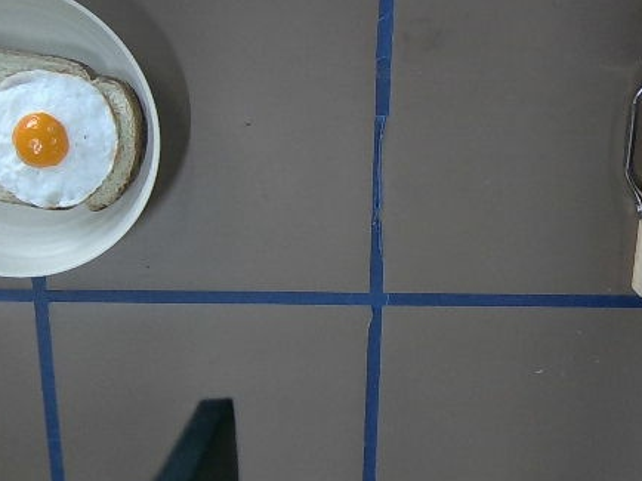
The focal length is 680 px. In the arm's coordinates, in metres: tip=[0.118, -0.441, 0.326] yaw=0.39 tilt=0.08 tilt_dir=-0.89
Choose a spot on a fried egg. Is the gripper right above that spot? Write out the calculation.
Fried egg: pixel (46, 126)
Going straight down, the gripper lands at: (396, 164)
Offset right in the image ~ -0.228 m
Offset up in the image ~ 0.035 m
Image right, in the arm's axes = (cos(yaw), sin(yaw)) = (cos(0.39), sin(0.39)) = (0.925, 0.380)
Image up, in the arm's axes = (-sin(yaw), cos(yaw)) = (-0.380, 0.925)
Move = offset right * image right + offset up * image up = -0.228 * (0.925, 0.380) + 0.035 * (-0.380, 0.925) = (-0.224, -0.054) m
New position = tip + move = (0.118, -0.441) + (-0.224, -0.054) = (-0.106, -0.495) m
Distance to move = sqrt((-0.224)**2 + (-0.054)**2) = 0.230 m
Lined up (within 0.02 m)? 0.230 >= 0.02, so no
